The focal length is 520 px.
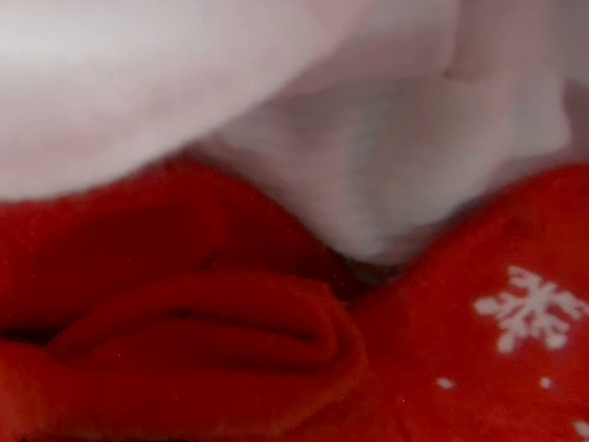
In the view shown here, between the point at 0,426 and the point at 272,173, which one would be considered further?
the point at 272,173

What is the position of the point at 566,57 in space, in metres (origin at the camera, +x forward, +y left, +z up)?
(0.102, -0.041, 0.025)

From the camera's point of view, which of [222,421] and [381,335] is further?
[381,335]

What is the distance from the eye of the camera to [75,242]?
86 mm

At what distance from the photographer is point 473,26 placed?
0.095m

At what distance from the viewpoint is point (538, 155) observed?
103mm

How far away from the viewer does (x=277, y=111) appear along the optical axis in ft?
0.332

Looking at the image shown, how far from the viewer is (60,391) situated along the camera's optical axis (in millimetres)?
76

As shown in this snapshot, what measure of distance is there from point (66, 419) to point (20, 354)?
13 millimetres

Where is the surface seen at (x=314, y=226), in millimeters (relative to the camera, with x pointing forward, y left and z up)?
(111, -3, -1)

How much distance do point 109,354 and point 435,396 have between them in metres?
0.069

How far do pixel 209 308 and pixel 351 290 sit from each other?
0.124 feet

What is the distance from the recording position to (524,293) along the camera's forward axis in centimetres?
12.1

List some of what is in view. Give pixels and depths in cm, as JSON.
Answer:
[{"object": "plain red sock", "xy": [99, 374], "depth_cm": 7.9}]

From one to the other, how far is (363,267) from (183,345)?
45mm

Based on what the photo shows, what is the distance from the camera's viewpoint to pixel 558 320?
0.127 m

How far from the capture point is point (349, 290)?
4.61 inches
